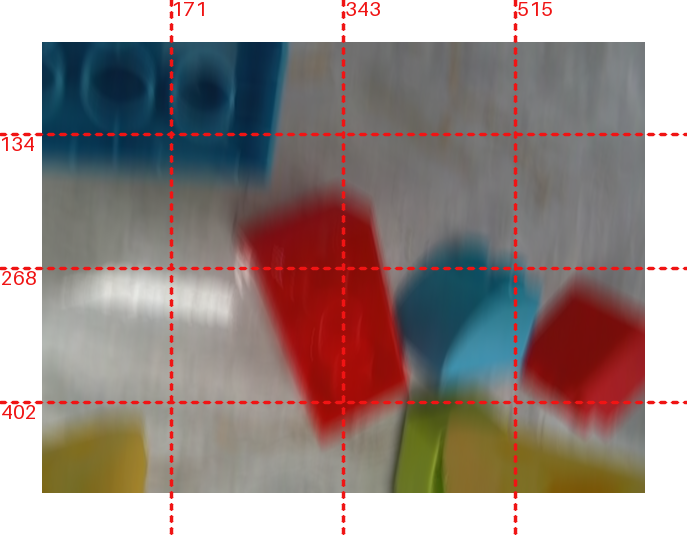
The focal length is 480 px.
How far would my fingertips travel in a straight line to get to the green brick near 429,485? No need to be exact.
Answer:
My estimate: 11cm.
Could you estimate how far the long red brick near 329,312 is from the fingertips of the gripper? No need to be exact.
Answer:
It measures 4cm.
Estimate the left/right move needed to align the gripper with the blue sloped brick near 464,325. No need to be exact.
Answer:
It's 5cm to the right.
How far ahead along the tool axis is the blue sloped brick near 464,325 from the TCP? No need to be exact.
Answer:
Close to 5cm.
